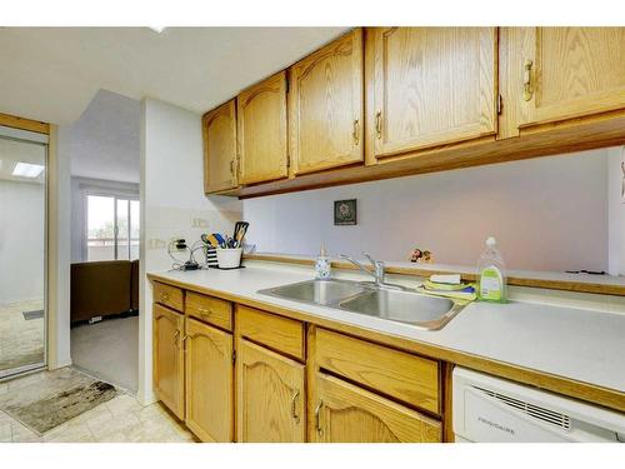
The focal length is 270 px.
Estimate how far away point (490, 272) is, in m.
0.983
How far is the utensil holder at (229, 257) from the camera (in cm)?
184.7
